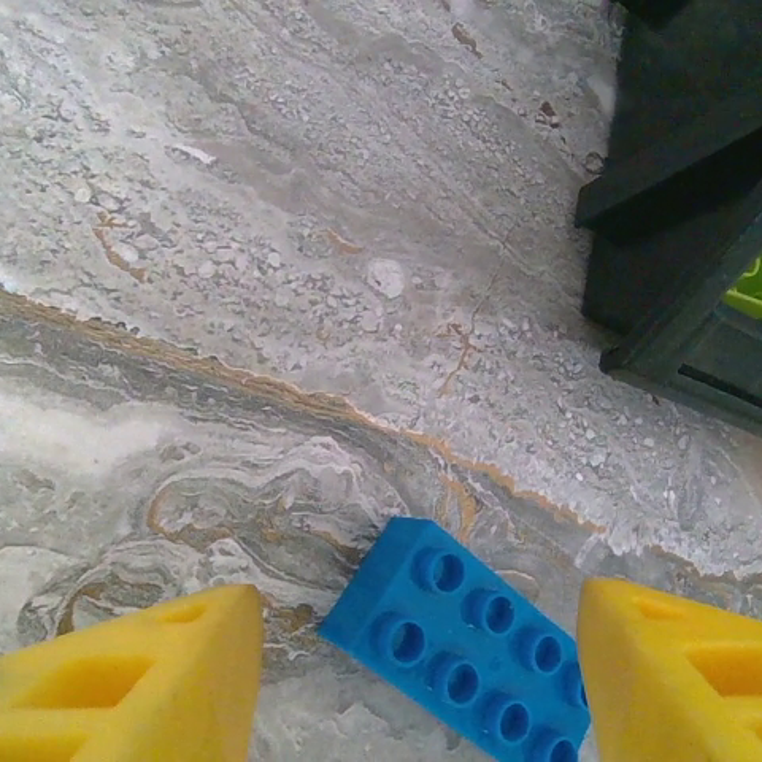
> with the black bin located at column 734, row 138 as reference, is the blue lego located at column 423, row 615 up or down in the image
Down.
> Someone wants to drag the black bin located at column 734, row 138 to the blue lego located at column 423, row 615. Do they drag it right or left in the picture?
Left.
